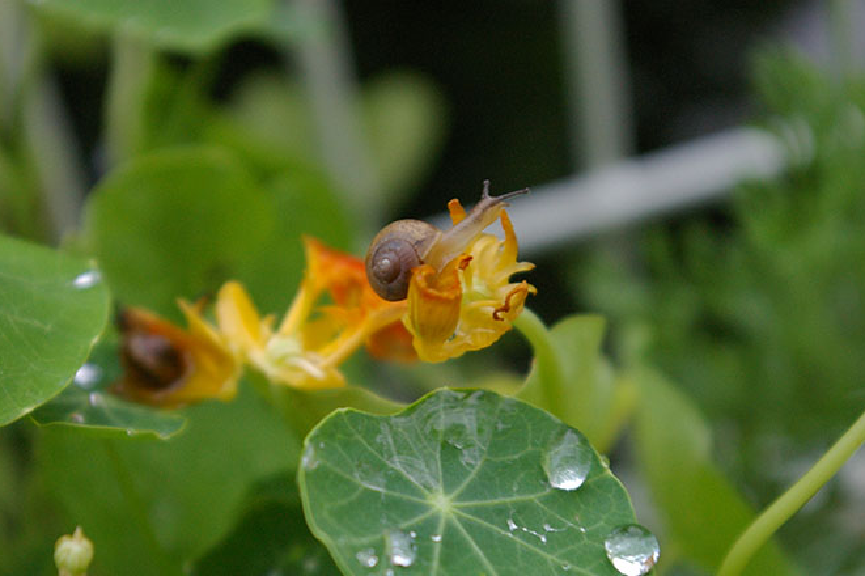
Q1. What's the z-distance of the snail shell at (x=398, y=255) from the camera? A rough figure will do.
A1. 0.21 metres.

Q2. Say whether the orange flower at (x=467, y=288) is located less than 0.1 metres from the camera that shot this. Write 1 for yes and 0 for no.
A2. 0

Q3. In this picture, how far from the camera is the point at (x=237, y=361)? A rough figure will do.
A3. 0.25 metres.

